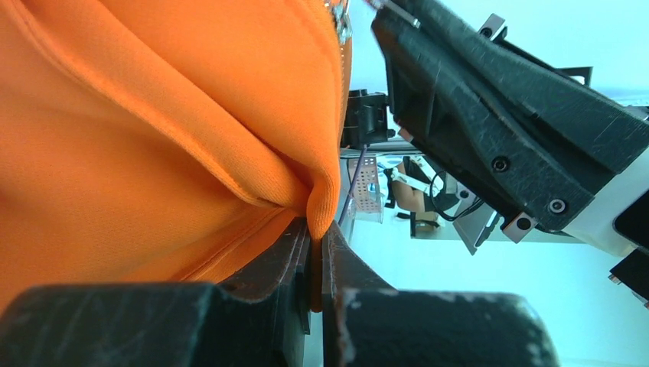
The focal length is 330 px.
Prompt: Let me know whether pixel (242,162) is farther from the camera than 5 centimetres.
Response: Yes.

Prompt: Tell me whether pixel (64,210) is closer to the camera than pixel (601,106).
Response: Yes.

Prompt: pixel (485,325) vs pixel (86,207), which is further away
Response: Pixel (86,207) is more distant.

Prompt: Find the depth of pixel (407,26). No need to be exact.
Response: Somewhere near 12 centimetres.

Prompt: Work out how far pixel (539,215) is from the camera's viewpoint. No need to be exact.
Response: Close to 15 centimetres.

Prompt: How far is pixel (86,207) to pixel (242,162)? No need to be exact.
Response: About 6 centimetres, straight-line.

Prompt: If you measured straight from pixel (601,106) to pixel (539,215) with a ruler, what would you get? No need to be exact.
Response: Roughly 5 centimetres in a straight line.

